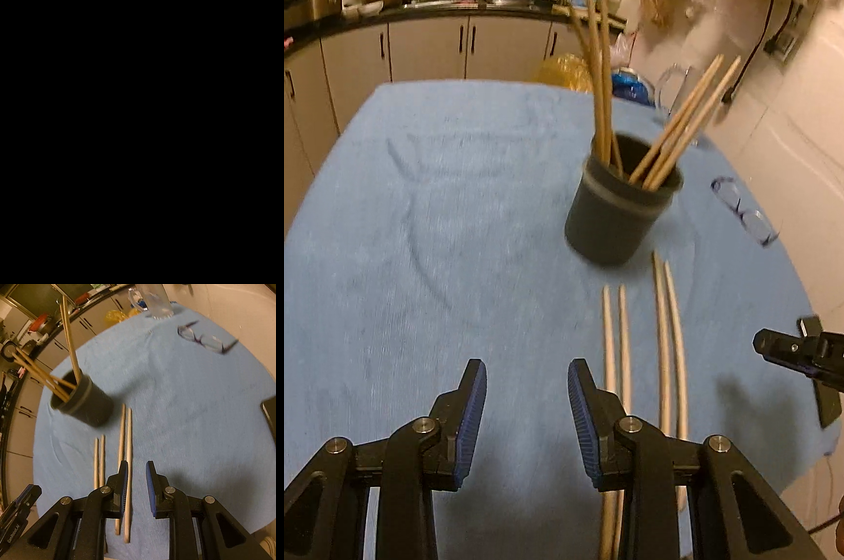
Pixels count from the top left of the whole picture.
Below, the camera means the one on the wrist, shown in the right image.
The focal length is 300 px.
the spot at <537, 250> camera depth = 0.267 meters.
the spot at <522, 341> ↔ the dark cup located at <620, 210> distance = 0.121 meters.
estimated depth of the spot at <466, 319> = 0.213 meters.
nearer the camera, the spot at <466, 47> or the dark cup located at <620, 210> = The dark cup located at <620, 210>.
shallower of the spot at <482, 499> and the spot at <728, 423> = The spot at <482, 499>.
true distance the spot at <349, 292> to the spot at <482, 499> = 0.185 meters.
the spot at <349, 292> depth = 0.195 meters.
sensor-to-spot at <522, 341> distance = 0.216 meters.
